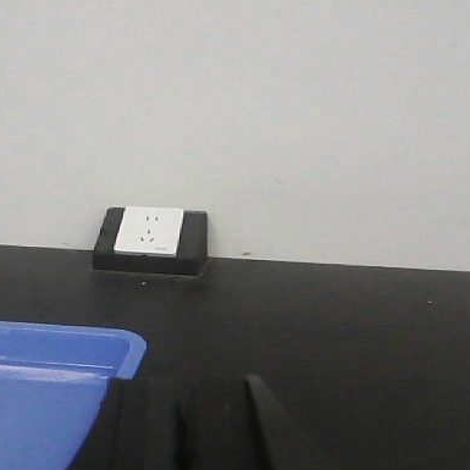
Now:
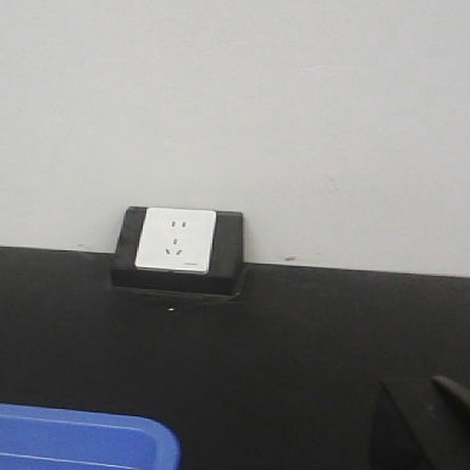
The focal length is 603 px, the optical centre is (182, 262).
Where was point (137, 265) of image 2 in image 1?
[115, 249]
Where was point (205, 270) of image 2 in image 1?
[173, 253]
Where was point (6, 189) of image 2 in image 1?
[3, 193]
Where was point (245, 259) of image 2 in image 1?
[209, 253]
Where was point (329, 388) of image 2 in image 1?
[271, 327]
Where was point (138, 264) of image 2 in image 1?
[117, 248]
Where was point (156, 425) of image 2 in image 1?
[130, 333]
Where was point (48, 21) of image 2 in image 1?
[48, 50]
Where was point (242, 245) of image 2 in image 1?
[206, 238]
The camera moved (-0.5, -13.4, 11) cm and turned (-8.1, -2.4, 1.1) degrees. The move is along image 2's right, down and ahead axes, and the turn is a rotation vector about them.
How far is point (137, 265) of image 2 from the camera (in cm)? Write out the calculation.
Same point in image 1: (115, 249)
Lens distortion: small
With the camera's turn undone = (115, 249) rotated by (8.1, 2.4, -1.1) degrees = (139, 164)
Parallax in y = 164 - 265 = -101 px
Pixels from centre = 164 - 262 = -98 px
Depth = (focal length * move down - pixels from centre * move ahead) / parallax = (603 * (-13.4) - (-98) * 11) / (-101) = (-8080.2 - (-1078)) / (-101) = -7002.2 / (-101) = 69.3 cm
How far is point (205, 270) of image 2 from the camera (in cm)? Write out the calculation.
Same point in image 1: (173, 253)
Lens distortion: small
With the camera's turn undone = (173, 253) rotated by (8.1, 2.4, -1.1) degrees = (197, 167)
Parallax in y = 167 - 270 = -103 px
Pixels from centre = 167 - 262 = -95 px
Depth = (focal length * move down - pixels from centre * move ahead) / parallax = (603 * (-13.4) - (-95) * 11) / (-103) = (-8080.2 - (-1045)) / (-103) = -7035.2 / (-103) = 68.3 cm
